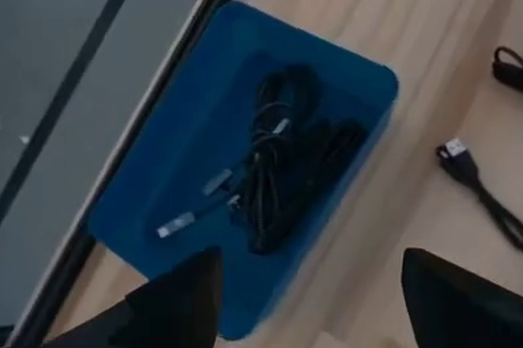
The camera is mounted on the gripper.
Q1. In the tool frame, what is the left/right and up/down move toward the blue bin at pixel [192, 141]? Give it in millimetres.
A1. left by 104 mm and down by 45 mm

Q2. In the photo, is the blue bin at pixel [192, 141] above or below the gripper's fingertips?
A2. above

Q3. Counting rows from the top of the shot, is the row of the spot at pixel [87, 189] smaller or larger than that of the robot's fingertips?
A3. smaller

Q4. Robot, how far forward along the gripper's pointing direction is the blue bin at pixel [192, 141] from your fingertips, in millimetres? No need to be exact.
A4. 351 mm

